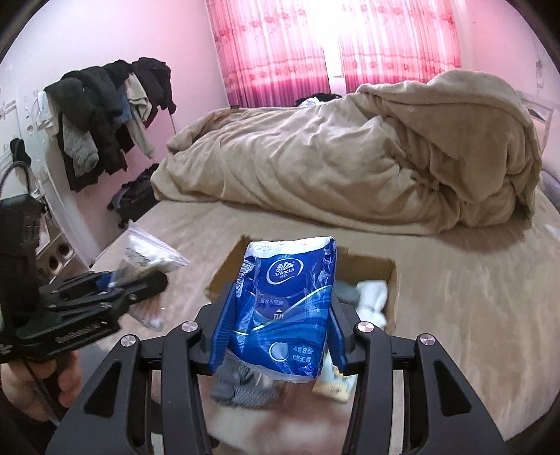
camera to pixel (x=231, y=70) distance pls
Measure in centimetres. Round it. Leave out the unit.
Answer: 226
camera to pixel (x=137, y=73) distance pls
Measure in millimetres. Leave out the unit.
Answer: 1051
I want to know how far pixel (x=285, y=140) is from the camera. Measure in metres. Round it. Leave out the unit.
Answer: 0.50
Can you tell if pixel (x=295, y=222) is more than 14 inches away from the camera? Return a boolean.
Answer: True
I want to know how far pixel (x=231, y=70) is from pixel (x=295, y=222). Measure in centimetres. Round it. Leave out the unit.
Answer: 281
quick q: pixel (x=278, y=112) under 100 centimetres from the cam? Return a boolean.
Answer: True
